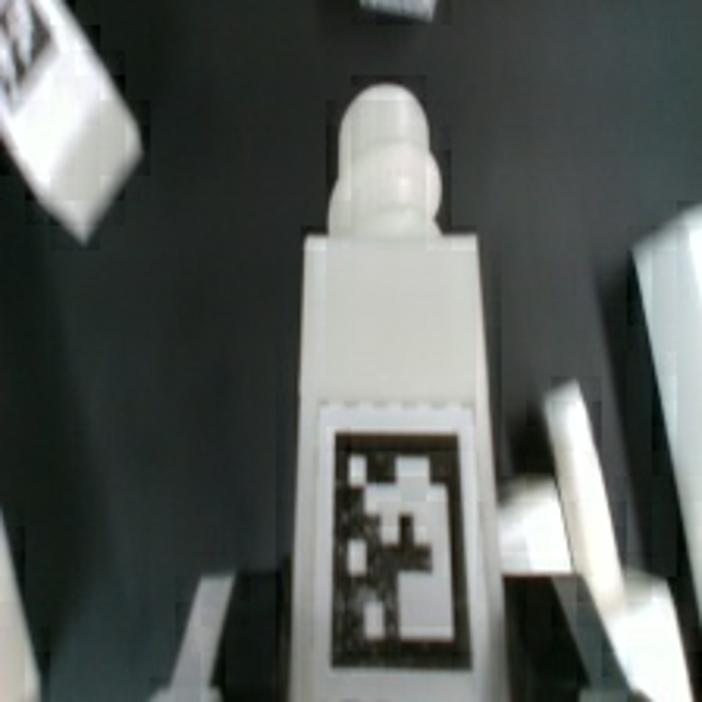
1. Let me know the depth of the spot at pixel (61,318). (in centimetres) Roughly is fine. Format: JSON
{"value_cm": 18}
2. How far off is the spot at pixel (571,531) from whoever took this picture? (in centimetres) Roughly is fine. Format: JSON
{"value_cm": 17}
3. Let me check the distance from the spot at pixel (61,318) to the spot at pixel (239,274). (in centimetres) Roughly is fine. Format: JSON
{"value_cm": 7}
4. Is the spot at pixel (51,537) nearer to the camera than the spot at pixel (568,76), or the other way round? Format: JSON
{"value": "spot at pixel (51,537)"}
